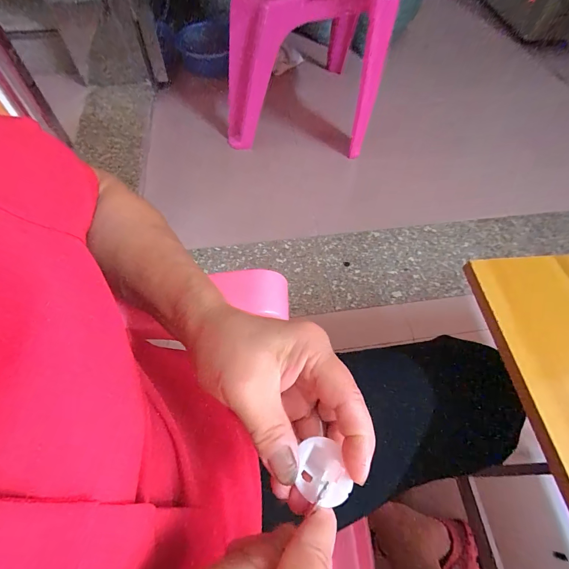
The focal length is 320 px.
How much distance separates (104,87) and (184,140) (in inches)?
13.36

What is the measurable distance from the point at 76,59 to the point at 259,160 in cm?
77.9

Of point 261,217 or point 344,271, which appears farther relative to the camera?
point 261,217

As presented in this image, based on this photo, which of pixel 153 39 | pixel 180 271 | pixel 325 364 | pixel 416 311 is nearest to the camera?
pixel 325 364

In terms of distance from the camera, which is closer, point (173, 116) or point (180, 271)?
point (180, 271)

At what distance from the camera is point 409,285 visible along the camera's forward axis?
88.4 cm

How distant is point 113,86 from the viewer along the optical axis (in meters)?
1.21

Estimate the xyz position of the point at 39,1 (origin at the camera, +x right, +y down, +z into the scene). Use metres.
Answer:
(-0.835, -0.964, 1.077)

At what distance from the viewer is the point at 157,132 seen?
1.26 meters

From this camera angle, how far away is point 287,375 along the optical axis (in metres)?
0.18

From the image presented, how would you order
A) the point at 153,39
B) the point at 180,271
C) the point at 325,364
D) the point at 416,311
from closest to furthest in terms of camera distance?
the point at 325,364 < the point at 180,271 < the point at 416,311 < the point at 153,39

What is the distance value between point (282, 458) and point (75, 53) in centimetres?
157.4

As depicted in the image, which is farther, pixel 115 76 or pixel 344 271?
pixel 115 76

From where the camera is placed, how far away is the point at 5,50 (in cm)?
41.5

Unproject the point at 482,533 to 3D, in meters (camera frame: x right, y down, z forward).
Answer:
(0.347, 0.438, 0.584)

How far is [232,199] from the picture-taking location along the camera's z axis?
4.485 ft

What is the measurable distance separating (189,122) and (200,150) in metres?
0.10

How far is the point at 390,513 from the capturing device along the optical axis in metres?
0.57

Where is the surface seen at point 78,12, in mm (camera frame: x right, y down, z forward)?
(-719, -946, 1103)

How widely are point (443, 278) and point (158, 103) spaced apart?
1204 mm

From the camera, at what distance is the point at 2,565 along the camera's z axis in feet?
0.34

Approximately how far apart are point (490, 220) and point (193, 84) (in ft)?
3.89

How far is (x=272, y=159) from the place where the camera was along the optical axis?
1.20 meters
